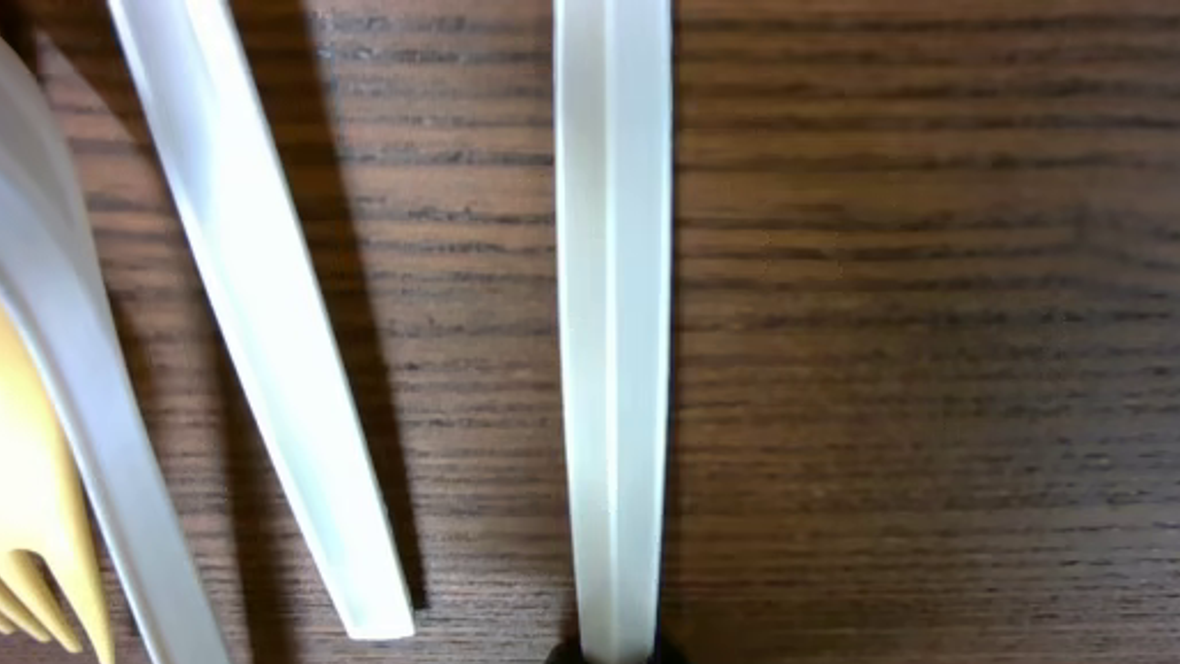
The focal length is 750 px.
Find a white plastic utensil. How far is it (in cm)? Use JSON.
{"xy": [177, 35], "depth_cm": 6.6}
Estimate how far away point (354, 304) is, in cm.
7.9
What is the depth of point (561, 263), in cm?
7.5
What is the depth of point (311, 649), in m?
0.099
